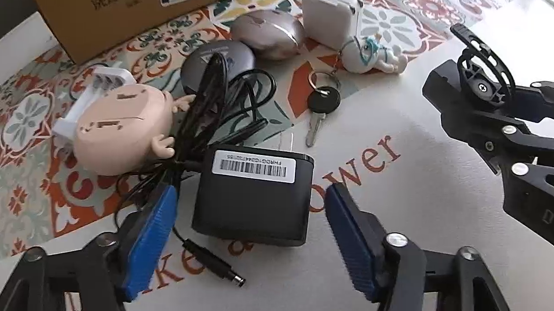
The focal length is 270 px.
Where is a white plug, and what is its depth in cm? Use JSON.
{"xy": [330, 17], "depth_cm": 18.5}
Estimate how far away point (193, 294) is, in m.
0.116
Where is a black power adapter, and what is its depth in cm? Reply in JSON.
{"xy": [255, 197], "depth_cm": 11.5}
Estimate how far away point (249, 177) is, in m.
0.120
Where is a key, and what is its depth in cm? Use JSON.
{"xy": [321, 105], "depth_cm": 17.1}
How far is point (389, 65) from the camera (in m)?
0.175
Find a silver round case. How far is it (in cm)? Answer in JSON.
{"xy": [269, 33], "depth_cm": 18.8}
